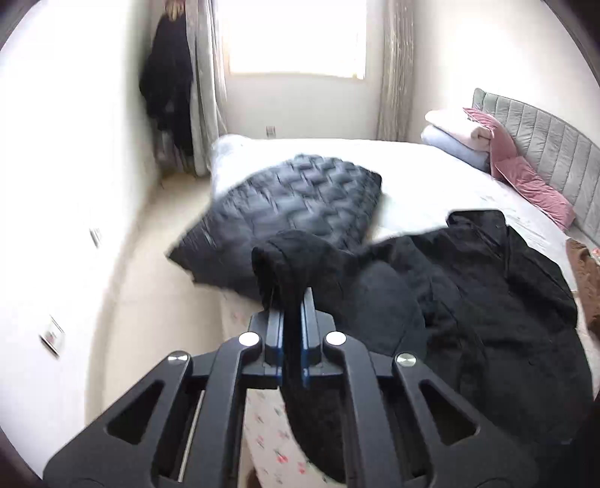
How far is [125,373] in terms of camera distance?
55.0 cm

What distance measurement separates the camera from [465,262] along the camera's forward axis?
0.373 m

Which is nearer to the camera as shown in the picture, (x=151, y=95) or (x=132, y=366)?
(x=132, y=366)

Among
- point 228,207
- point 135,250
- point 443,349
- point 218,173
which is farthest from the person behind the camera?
point 135,250

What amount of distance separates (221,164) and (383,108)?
2071 mm

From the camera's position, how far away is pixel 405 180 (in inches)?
33.25

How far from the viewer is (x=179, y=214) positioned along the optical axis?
133.7 cm

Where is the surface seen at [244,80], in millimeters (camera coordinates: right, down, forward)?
(-423, -1380, 1636)

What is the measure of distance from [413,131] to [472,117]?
43.27 inches

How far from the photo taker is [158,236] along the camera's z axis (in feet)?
3.781

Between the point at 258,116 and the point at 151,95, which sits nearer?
the point at 151,95

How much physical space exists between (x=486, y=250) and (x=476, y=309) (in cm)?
19.4

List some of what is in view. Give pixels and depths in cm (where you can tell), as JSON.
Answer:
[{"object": "grey headboard", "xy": [554, 146]}, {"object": "floor", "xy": [149, 270], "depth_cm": 94.6}, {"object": "dark quilted jacket", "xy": [296, 198], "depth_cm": 52.2}, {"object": "white bed", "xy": [412, 169], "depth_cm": 98.9}, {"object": "pink pillow", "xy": [532, 180]}, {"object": "coat", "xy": [487, 293], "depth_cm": 30.5}]

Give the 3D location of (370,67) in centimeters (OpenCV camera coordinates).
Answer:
(82.0, -180.9, 183.4)

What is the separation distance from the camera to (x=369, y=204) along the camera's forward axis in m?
0.570

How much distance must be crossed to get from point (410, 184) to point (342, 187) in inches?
15.80

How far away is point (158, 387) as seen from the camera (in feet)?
0.180

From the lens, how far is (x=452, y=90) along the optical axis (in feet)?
4.931
